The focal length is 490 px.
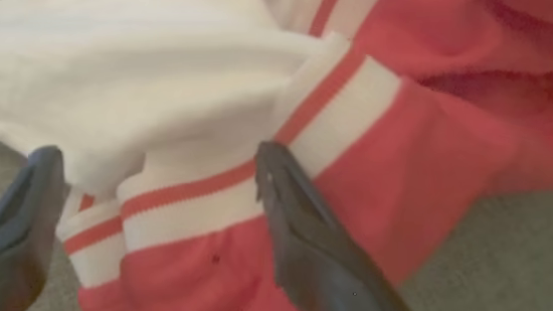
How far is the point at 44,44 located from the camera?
0.11 meters

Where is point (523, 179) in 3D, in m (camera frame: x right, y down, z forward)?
(0.050, 0.005, 0.117)

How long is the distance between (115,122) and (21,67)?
28mm

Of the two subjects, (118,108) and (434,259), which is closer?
(118,108)

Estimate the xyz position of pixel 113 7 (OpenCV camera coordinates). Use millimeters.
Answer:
(-43, -40, 124)

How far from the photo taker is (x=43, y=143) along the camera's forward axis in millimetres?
111

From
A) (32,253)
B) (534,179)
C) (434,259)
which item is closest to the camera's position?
(32,253)

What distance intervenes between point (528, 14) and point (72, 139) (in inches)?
4.32

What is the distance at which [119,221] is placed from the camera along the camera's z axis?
10.7 centimetres

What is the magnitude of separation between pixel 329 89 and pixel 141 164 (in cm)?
4.3

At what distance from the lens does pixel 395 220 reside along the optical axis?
10.0cm

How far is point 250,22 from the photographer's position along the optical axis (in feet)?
0.38

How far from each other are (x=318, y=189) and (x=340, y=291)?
2.7 centimetres

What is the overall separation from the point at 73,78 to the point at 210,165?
38mm

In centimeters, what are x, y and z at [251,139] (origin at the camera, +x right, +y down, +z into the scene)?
(-0.5, -0.3, 10.8)

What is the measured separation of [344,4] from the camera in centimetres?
12.6

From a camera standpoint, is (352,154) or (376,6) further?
(376,6)

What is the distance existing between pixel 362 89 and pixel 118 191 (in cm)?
5.4

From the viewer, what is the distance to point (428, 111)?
9.9 cm

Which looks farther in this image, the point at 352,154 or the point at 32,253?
the point at 352,154

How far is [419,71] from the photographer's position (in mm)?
124

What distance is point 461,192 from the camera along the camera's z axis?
103 millimetres

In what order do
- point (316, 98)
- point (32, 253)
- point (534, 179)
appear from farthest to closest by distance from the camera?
point (534, 179) > point (316, 98) > point (32, 253)
